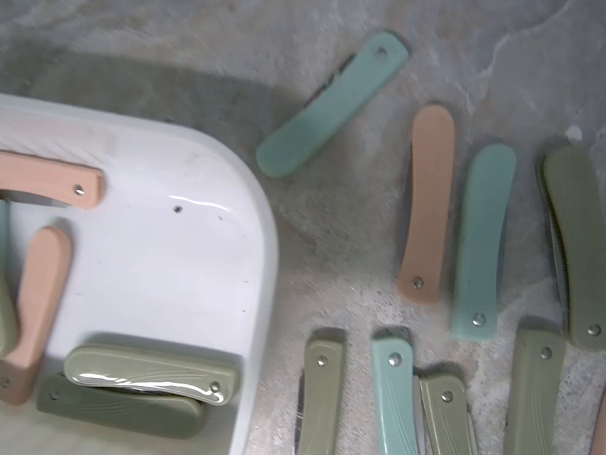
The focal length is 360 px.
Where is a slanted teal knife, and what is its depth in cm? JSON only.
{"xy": [332, 104], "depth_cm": 19.8}
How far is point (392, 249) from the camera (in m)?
0.200
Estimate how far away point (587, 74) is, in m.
0.193
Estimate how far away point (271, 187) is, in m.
0.205
